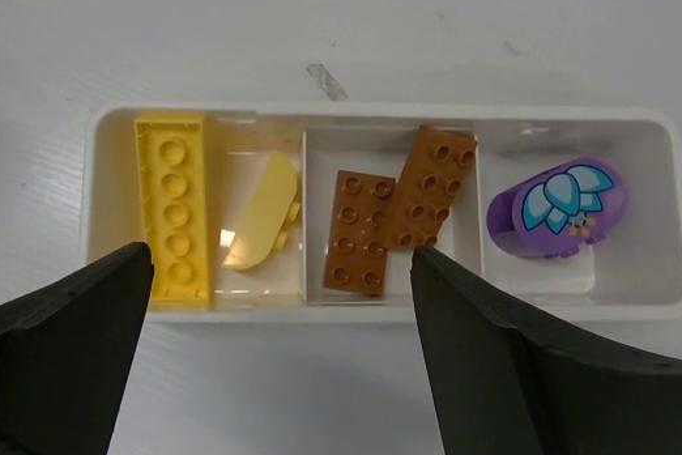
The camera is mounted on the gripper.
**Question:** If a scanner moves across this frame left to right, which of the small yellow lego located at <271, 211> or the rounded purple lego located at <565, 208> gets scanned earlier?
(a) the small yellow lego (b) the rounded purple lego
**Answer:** (a)

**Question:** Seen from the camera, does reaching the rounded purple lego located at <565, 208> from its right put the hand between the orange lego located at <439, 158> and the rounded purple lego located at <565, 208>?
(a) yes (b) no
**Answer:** (b)

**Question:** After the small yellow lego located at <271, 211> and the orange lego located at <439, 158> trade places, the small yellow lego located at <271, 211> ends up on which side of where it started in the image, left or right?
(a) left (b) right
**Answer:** (b)

